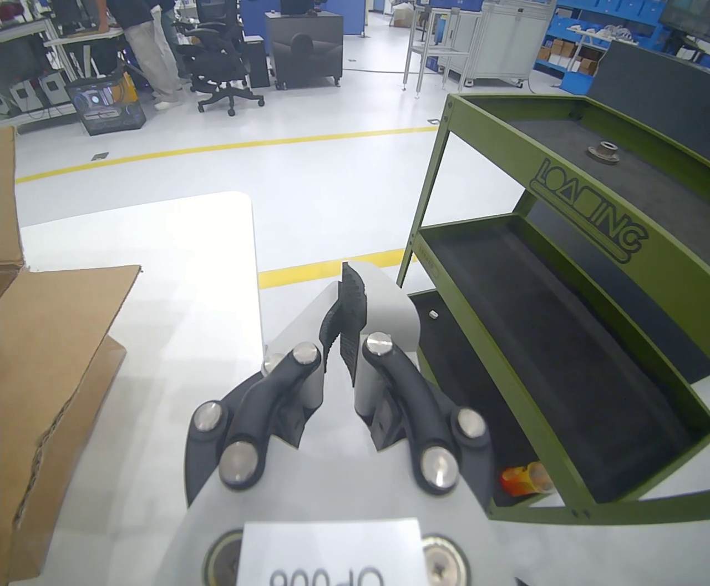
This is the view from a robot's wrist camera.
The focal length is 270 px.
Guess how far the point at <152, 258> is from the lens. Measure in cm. I'd estimate 43.9 centimetres.
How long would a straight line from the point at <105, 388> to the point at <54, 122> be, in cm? roughly 374.8 centimetres
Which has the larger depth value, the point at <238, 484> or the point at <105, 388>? I'd go with the point at <105, 388>.
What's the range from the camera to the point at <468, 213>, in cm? The depth is 152.6 centimetres.
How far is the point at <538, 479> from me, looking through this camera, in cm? Around 53.0 centimetres.
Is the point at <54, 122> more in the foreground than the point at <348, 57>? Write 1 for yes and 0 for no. 1
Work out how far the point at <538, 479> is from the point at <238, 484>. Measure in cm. About 76.1 centimetres apart.
